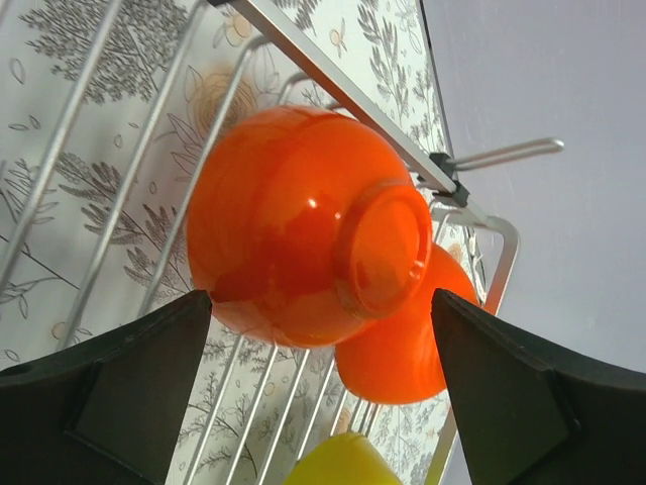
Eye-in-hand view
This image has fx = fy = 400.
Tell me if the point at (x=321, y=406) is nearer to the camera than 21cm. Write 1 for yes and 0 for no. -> 0
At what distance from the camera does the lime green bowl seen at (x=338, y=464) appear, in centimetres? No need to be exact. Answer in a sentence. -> The lime green bowl seen at (x=338, y=464) appears at a camera distance of 23cm.
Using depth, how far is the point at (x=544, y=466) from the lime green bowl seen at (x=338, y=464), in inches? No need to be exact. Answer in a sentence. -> In the real scene, the point at (x=544, y=466) and the lime green bowl seen at (x=338, y=464) are separated by 7in, point to point.
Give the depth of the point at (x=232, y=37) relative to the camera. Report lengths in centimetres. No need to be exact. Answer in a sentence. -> The distance between the lens and the point at (x=232, y=37) is 20cm.
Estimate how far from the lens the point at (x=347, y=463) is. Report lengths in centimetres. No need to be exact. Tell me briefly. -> Measured from the camera, the point at (x=347, y=463) is 23cm away.
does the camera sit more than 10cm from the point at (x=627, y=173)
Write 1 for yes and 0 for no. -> 1
